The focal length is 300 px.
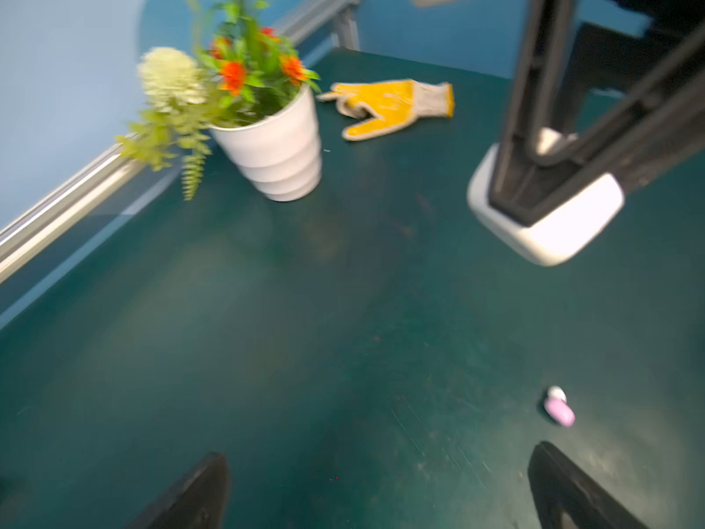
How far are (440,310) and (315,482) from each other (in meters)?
0.19

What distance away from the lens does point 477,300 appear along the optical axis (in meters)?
0.30

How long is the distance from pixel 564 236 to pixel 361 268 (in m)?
0.28

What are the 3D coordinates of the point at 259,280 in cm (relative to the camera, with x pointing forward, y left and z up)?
(37.5, 11.3, -2.0)

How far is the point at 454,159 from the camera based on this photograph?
1.381 ft

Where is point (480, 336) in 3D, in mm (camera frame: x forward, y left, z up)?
(280, -127, -67)

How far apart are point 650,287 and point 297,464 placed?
0.37m

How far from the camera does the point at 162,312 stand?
0.38 meters

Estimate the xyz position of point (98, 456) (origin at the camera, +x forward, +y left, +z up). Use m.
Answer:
(0.297, 0.250, -0.177)

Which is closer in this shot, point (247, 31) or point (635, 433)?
point (635, 433)

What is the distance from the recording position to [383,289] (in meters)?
0.33

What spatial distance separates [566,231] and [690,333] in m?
0.31

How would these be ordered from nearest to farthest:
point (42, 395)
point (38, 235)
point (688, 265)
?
point (688, 265)
point (42, 395)
point (38, 235)

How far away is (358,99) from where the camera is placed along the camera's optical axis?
0.50 m

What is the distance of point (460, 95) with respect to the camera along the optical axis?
0.50 metres

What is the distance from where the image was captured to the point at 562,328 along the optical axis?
26.8cm

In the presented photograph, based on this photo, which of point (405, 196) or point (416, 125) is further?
point (416, 125)

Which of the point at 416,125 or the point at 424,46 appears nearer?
the point at 416,125

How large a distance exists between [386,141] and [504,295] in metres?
0.29

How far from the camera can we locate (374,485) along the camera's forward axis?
232mm

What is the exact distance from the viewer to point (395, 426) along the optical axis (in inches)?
9.97

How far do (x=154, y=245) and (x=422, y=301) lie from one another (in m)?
0.38

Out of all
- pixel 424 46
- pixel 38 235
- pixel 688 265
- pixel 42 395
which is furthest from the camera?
pixel 424 46
